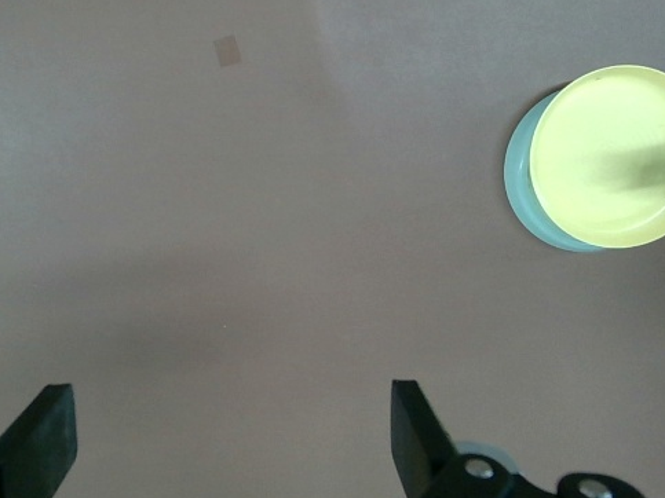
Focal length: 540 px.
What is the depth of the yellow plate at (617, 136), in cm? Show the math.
Actual size ≈ 18.2 cm
Edge pixels: (617, 66), (617, 246)
Size in the image = 246 - 66 = 180 px
Depth = focal length · actual size / size in the image = 540 · 18.2 / 180 = 54.6 cm
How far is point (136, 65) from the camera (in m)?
0.576
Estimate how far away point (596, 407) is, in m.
0.596
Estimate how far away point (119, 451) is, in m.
0.624
